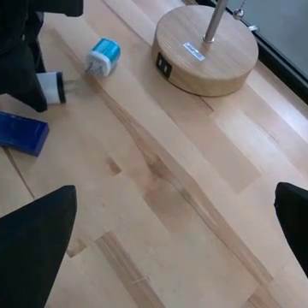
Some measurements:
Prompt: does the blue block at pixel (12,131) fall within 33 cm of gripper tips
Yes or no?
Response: Yes

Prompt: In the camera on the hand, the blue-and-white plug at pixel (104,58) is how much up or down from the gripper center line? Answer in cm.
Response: 4.4 up

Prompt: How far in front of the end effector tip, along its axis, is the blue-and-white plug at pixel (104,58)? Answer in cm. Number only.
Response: 24.9

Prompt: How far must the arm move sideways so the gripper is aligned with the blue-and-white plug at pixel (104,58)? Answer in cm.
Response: 7.1 left

